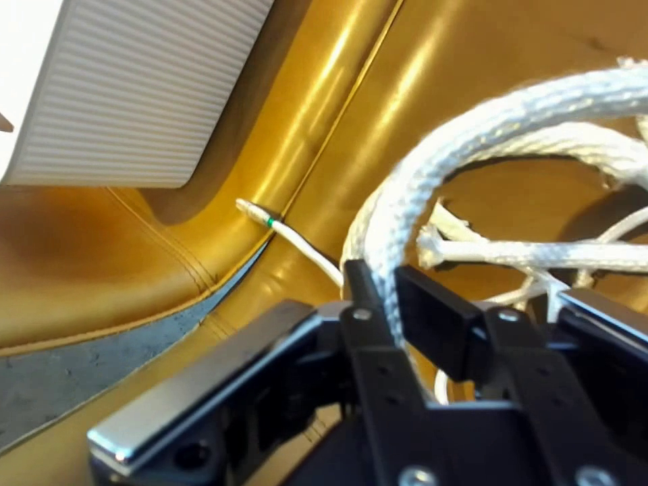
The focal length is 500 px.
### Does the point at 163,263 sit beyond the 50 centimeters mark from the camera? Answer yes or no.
no

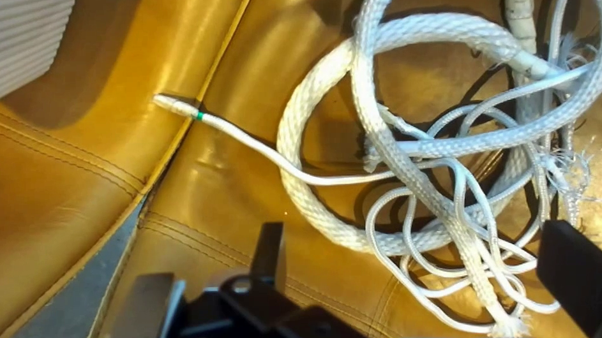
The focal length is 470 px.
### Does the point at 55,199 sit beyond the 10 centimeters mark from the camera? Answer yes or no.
yes

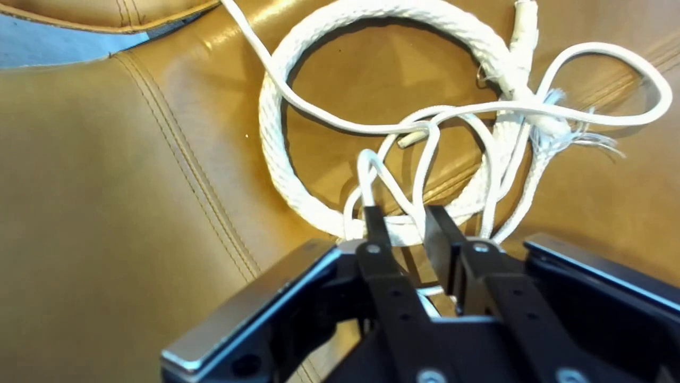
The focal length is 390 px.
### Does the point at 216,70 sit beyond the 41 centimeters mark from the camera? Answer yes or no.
no

